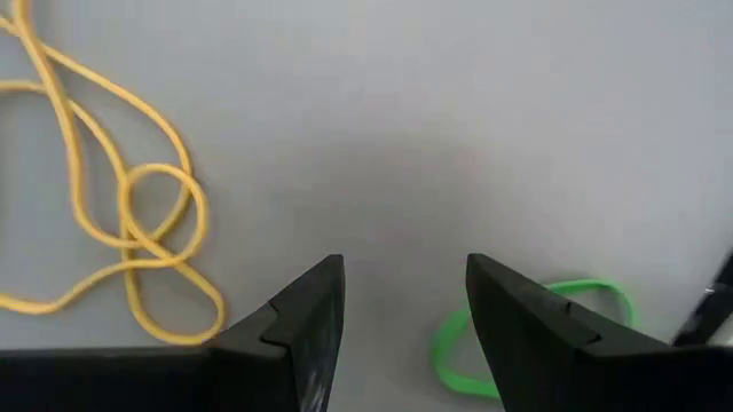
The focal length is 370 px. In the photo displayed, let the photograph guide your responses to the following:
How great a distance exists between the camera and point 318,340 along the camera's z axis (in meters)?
0.073

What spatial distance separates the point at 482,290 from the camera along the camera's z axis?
93mm

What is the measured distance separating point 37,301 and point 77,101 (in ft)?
0.215

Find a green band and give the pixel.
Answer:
(449,337)

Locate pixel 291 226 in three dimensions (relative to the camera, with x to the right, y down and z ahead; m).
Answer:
(-0.025, 0.006, 0.113)

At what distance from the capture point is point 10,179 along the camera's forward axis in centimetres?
10.5

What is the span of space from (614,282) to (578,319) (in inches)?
2.85

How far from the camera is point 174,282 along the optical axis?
11.6 centimetres

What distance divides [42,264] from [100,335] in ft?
0.092

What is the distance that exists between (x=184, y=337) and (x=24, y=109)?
8.0 cm

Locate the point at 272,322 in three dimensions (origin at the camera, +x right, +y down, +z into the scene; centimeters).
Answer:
(-1.8, 2.1, 6.5)

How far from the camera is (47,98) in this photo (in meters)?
0.100

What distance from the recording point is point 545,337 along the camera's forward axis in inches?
2.59

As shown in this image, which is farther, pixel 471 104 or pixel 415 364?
pixel 415 364

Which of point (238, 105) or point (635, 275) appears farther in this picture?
point (635, 275)

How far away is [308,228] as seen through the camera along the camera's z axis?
11.4 cm

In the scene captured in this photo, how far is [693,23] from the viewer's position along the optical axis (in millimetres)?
104
